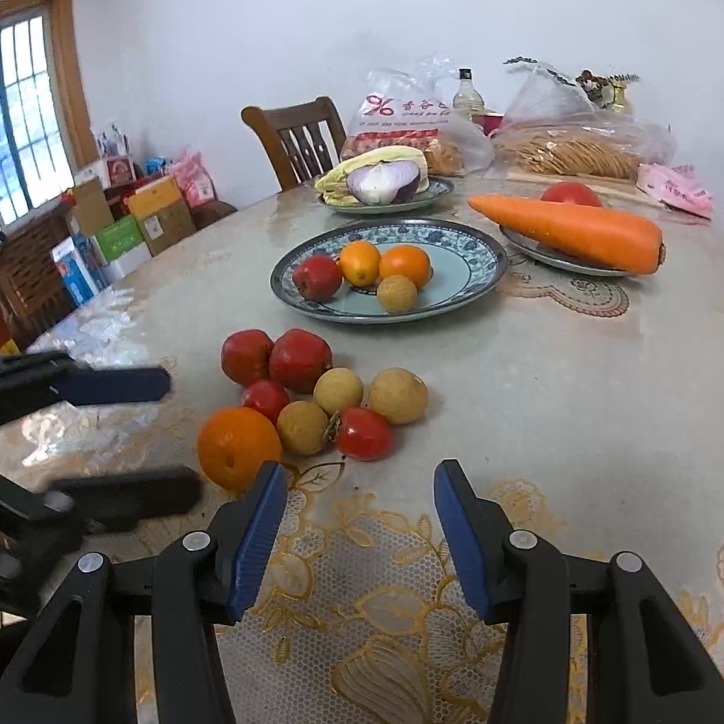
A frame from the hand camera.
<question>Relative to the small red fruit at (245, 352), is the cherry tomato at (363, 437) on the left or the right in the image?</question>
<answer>right</answer>
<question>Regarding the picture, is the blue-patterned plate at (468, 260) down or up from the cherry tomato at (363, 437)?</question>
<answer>up</answer>
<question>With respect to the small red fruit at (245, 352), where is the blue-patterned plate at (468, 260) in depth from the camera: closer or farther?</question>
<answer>farther</answer>
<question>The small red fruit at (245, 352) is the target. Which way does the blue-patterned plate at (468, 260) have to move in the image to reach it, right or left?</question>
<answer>left</answer>
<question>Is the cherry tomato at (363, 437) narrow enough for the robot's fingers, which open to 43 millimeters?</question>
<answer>yes</answer>
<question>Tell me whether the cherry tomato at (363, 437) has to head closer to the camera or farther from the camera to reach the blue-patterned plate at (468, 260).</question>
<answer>farther</answer>
